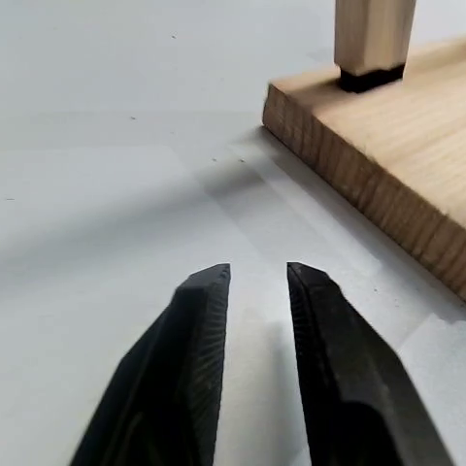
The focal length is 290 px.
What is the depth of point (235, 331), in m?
0.100
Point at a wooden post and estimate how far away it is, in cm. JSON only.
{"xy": [372, 28], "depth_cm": 13.1}
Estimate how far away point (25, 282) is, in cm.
10.4
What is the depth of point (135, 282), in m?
0.108
